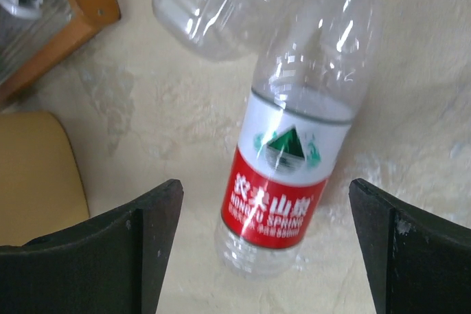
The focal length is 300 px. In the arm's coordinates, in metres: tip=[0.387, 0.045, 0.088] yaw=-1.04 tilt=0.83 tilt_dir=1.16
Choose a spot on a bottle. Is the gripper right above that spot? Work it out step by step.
Bottle: at (296, 169)
Spot straight below the gripper: (277, 178)
Error right in the image ≈ 0.009 m
Error up in the image ≈ 0.005 m
Image right, in the arm's axes = (cos(yaw), sin(yaw)) = (cos(-1.04), sin(-1.04)) = (0.506, -0.862)
Image up, in the arm's axes = (-sin(yaw), cos(yaw)) = (0.862, 0.506)
Move = error right × image right + error up × image up = 0.009 × (0.506, -0.862) + 0.005 × (0.862, 0.506) = (0.009, -0.005) m
Goal = tip + move = (0.387, 0.045) + (0.009, -0.005) = (0.396, 0.040) m
Distance to move = √(0.009² + (-0.005)²) = 0.010 m
Lined up (within 0.02 m)? 0.010 < 0.02, so yes
